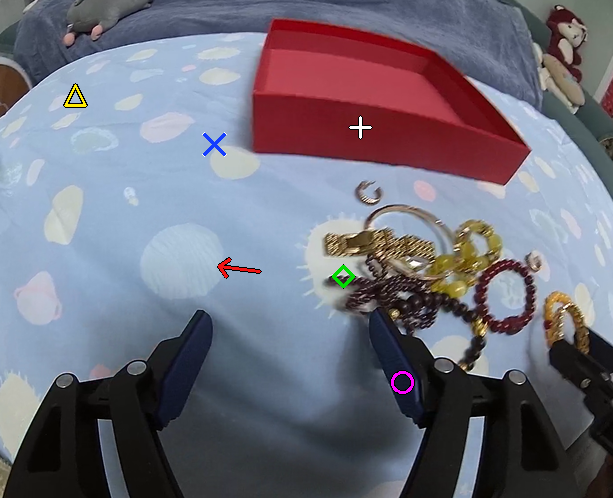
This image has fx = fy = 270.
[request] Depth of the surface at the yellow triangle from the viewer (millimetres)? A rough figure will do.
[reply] 216
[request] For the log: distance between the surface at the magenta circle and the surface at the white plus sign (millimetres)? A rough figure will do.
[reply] 152
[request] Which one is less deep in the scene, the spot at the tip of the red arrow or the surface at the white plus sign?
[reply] spot at the tip of the red arrow
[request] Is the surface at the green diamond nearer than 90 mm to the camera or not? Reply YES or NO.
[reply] NO
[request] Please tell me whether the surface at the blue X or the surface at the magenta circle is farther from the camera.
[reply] surface at the blue X
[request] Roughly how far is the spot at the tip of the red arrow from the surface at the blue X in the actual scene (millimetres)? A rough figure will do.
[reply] 100
